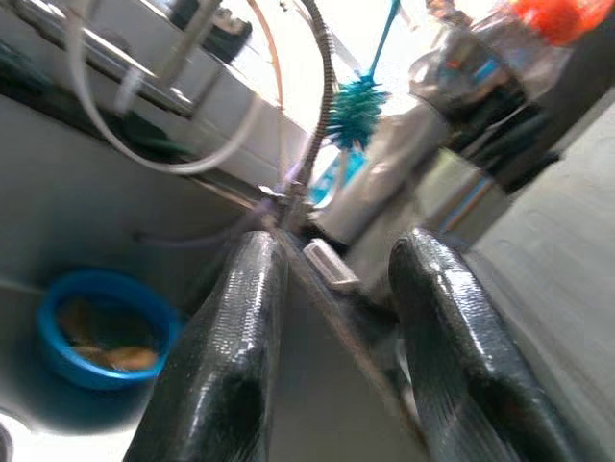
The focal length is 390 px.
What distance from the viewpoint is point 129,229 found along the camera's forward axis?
0.495m

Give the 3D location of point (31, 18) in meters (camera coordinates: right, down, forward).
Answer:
(-0.250, -0.188, 0.337)

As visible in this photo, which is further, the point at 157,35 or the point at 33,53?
the point at 157,35

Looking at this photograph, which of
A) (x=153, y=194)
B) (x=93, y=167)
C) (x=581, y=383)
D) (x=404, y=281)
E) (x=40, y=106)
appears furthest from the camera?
(x=581, y=383)

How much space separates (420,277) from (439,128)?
50.6 cm

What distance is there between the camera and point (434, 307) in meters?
0.070

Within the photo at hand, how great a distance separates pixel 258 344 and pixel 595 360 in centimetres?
68.7

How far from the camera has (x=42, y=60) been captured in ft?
1.228

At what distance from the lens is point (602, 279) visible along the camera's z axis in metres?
0.605

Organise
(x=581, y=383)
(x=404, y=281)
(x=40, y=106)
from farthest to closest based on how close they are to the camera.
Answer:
(x=581, y=383) > (x=40, y=106) > (x=404, y=281)

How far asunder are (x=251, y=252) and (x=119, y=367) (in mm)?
447

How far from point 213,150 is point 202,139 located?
0.078 ft

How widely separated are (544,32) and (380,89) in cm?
25.5

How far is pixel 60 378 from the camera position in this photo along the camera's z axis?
1.365ft

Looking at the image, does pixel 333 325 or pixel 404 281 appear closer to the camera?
pixel 404 281

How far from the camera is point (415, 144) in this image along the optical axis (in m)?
0.535

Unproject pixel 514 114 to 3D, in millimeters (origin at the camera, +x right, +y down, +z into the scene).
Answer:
(270, -154, 503)

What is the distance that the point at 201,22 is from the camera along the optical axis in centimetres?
41.2

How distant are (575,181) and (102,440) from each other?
32.58 inches

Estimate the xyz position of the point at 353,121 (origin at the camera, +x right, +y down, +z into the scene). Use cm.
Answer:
(4.6, -11.8, 41.7)

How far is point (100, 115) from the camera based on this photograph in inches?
16.12

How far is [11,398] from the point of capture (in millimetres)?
372
